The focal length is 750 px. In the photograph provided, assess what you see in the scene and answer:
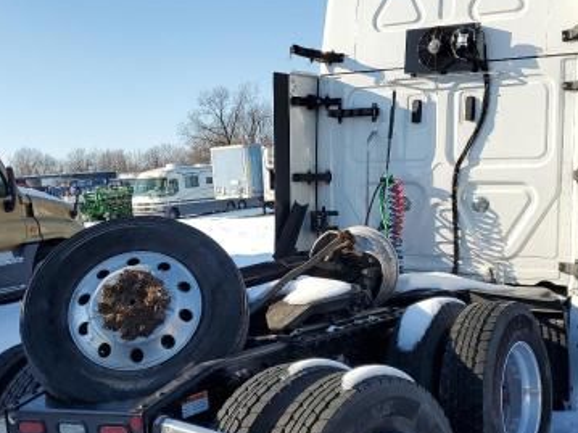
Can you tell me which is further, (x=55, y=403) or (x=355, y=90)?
(x=355, y=90)

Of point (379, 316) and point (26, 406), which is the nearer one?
point (26, 406)

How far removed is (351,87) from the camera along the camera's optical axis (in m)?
5.68

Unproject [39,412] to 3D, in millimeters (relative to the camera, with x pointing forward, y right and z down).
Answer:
(2789, -921, 727)

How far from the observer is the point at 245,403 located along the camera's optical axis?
265 cm

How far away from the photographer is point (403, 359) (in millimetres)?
3791

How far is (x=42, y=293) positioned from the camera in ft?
10.5

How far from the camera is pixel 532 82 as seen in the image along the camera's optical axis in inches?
196

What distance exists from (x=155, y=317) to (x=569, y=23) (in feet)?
11.1

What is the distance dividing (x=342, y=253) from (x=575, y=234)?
158 cm

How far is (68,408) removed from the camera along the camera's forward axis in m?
2.89

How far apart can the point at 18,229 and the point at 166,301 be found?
822 centimetres

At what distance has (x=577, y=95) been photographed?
482cm

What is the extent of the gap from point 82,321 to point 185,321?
1.39 ft

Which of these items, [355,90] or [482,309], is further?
[355,90]

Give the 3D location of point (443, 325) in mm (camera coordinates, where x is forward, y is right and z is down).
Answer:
(3906, 817, 578)

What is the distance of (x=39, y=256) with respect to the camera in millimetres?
11073

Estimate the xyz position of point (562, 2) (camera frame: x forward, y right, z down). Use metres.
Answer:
(4.91, 1.79, -1.39)

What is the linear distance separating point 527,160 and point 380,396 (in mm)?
2843

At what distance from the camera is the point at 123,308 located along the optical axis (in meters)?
3.11

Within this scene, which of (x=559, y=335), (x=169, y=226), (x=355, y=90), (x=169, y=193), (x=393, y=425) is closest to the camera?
(x=393, y=425)

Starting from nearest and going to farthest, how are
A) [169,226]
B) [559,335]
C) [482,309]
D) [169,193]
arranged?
[169,226] < [482,309] < [559,335] < [169,193]

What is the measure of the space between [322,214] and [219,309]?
2.76 m
